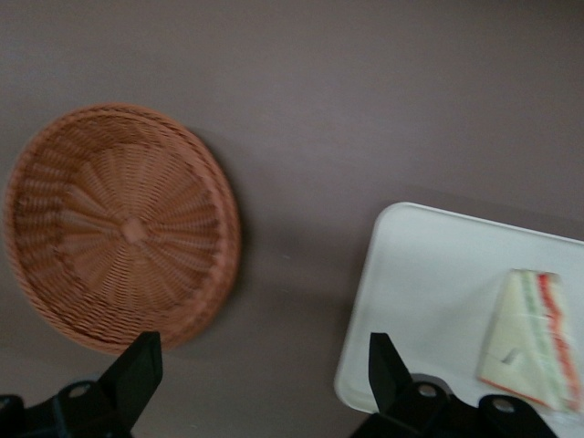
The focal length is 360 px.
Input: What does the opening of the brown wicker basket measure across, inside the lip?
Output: 0.27 m
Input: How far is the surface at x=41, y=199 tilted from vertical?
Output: 35°
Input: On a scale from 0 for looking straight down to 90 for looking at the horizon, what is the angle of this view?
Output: 10°
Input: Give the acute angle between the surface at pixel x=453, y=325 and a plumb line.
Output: 89°
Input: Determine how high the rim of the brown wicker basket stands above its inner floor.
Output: 0.05 m
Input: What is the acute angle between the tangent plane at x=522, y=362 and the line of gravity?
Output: 88°
